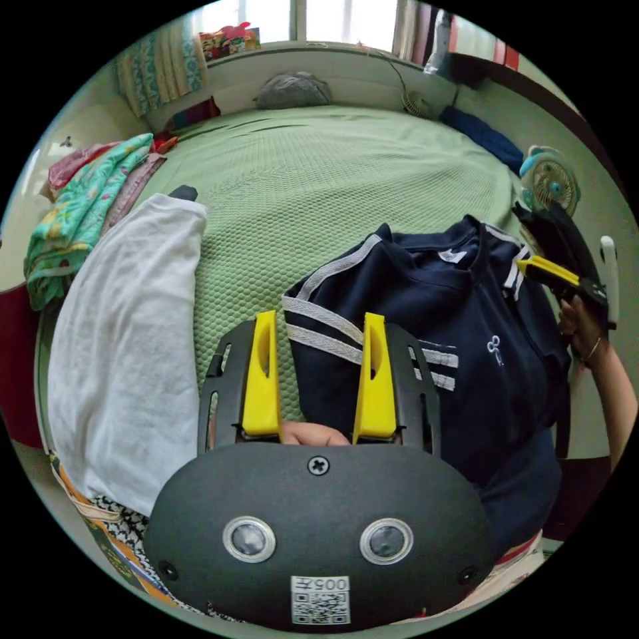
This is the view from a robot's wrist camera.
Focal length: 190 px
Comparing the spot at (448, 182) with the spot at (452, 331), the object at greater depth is the spot at (448, 182).
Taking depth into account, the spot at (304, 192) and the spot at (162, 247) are 21 cm apart.
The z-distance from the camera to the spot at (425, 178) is 29 cm.
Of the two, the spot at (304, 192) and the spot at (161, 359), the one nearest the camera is the spot at (161, 359).
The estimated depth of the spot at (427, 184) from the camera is 28 cm.
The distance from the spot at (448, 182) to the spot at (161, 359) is 59 cm.
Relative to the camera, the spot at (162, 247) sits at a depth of 14 cm.
